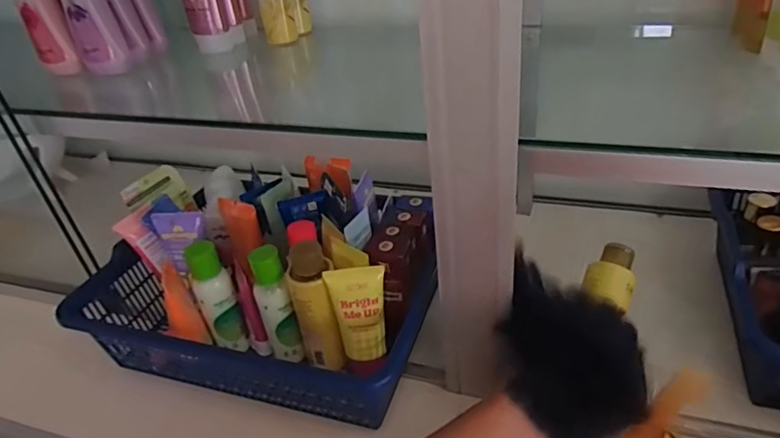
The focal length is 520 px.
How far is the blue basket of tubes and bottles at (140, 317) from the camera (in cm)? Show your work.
Edges: (59, 303), (397, 386)
Real size ≈ 36.6 cm
Apparent size = √((397 − 59)² + (386 − 303)²) = 348 px
Distance from the camera = focal length × real size / apparent size = 520 × 36.6 / 348 = 54.7 cm
